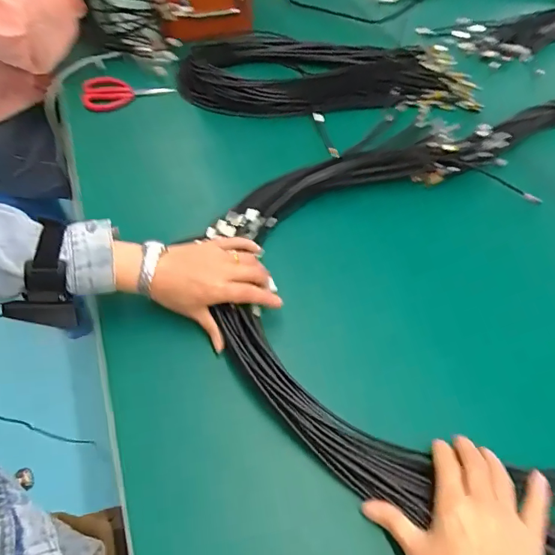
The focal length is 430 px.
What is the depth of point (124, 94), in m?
0.715
